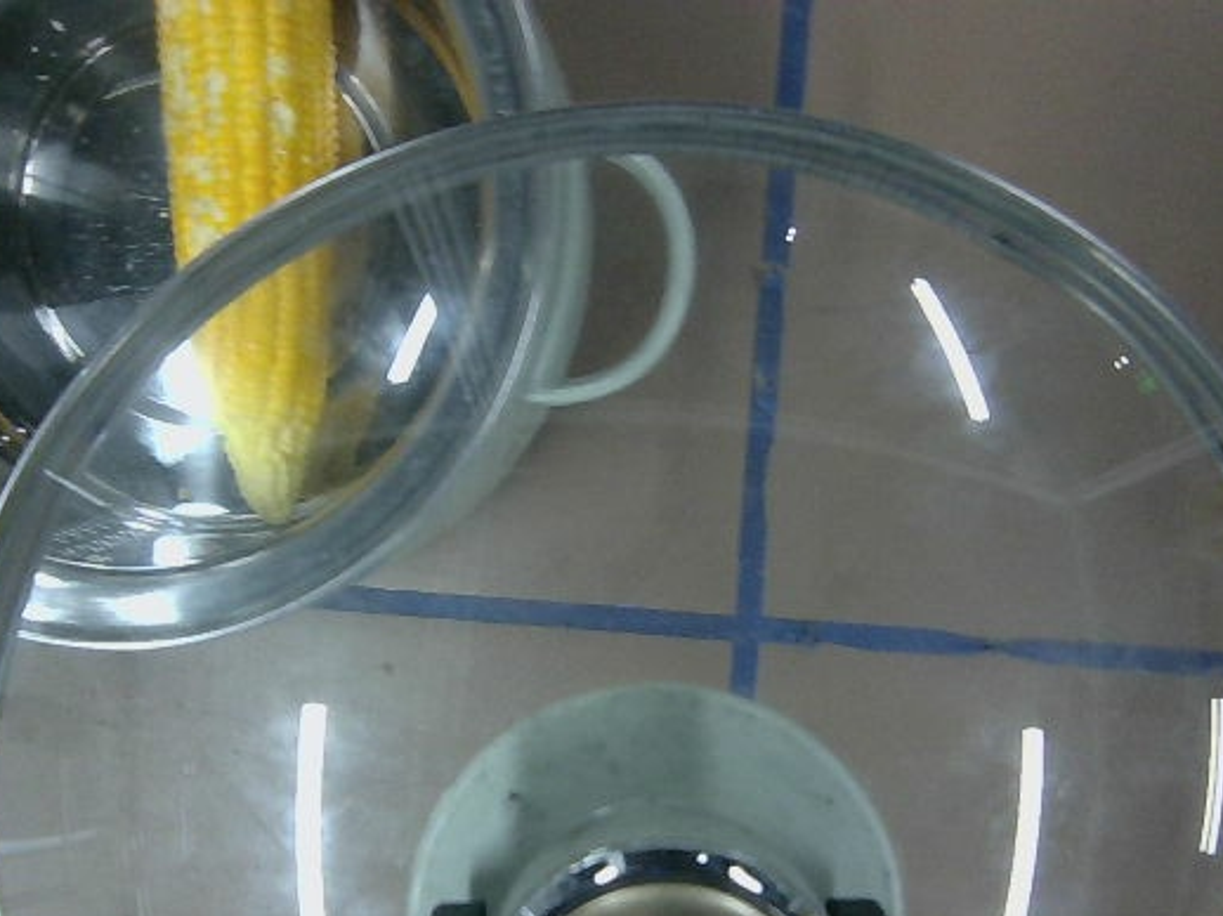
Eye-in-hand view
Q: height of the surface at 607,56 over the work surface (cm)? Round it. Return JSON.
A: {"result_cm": 0}
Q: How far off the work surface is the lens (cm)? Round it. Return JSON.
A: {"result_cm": 41}
